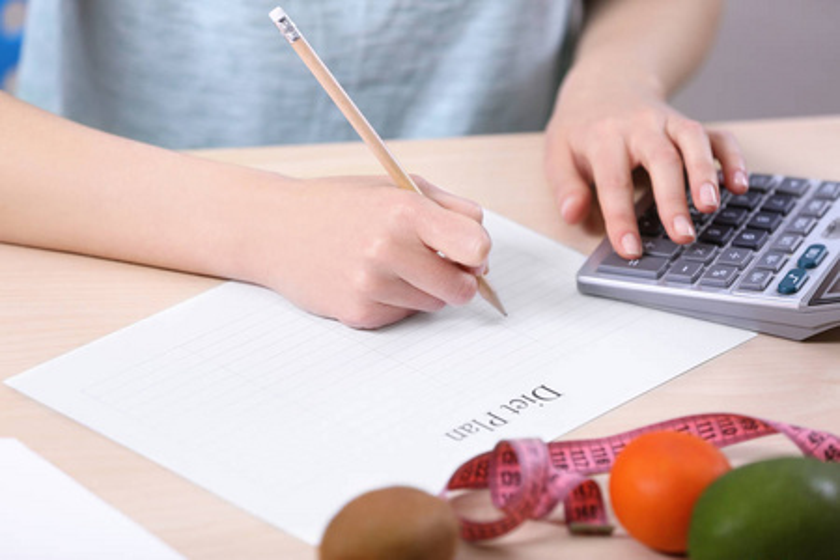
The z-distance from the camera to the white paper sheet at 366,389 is 776 mm.
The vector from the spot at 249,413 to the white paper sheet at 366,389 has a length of 58 mm.
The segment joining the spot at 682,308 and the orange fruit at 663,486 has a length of 195 mm.
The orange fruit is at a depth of 666 mm.
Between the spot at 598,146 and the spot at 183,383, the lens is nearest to the spot at 183,383.
